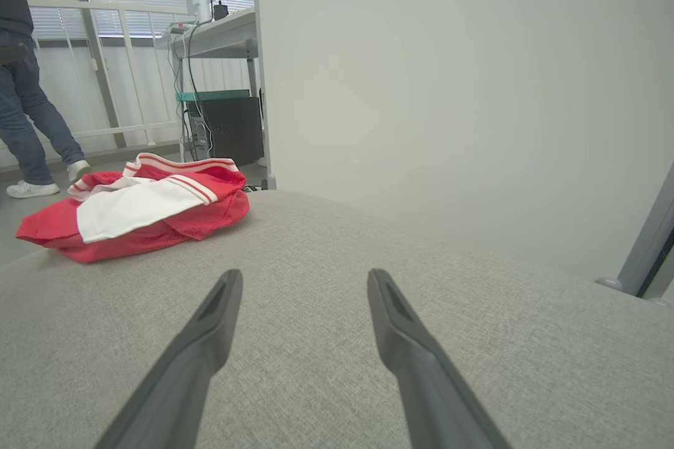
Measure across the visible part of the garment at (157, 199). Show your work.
True size ≈ 24.8 cm
Opposite edges: (20, 226), (244, 183)
Size in the image = √((244 − 20)² + (226 − 183)²) = 228 px
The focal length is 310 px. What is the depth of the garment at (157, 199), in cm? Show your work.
Depth = focal length × true size / size in the image = 310 × 24.8 / 228 = 33.7 cm
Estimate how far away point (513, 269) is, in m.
0.293
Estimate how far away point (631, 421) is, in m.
0.144
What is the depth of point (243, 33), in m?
1.177
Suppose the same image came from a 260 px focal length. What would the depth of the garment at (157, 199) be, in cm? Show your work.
Depth = focal length × true size / size in the image = 260 × 24.8 / 228 = 28.3 cm
